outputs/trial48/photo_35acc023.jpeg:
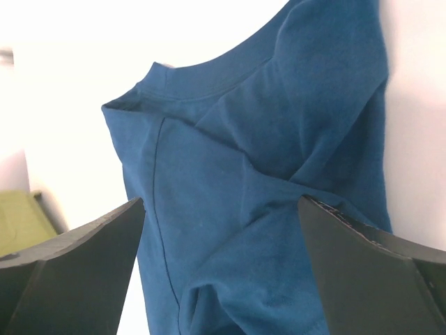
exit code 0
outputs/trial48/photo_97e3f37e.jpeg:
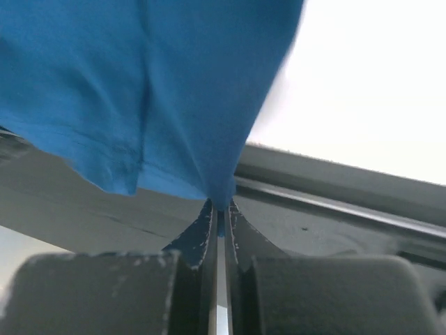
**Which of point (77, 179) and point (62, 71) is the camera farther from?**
Point (77, 179).

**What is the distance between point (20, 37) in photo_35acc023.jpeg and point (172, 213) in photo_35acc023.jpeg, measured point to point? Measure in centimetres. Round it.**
48 centimetres.

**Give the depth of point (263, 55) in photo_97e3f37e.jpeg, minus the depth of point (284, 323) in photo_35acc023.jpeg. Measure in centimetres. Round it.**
-2 centimetres.

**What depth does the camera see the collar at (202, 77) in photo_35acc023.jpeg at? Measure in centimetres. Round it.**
21 centimetres.

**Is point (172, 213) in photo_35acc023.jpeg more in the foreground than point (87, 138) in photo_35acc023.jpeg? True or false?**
True.

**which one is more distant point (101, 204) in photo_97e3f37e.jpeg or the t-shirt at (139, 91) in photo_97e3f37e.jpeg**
Point (101, 204) in photo_97e3f37e.jpeg.

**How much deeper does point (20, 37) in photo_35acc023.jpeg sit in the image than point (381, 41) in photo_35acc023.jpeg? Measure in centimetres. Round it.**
34 centimetres.

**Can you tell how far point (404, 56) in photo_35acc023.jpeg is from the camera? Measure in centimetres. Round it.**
14 centimetres.

